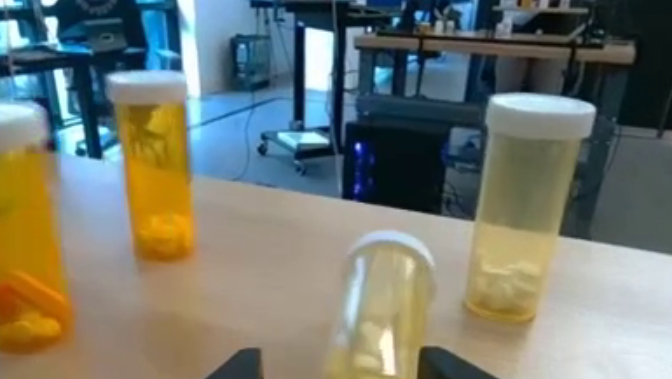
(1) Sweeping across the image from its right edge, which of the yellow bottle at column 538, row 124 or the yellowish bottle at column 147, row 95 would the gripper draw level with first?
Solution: the yellow bottle
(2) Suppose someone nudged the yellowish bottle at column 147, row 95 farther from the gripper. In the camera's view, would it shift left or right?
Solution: left
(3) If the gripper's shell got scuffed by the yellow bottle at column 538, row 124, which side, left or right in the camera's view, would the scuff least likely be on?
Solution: left
